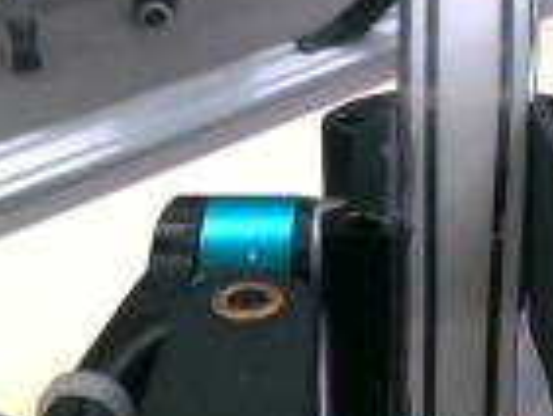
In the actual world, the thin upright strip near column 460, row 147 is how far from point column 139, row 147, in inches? 42.7 in.
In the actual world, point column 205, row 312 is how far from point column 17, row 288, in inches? 10.5 in.
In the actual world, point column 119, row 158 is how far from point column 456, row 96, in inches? 42.5 in.
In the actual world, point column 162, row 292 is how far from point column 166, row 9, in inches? 48.9 in.
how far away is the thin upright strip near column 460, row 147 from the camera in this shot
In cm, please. 8.8 cm.
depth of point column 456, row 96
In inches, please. 3.5 in.
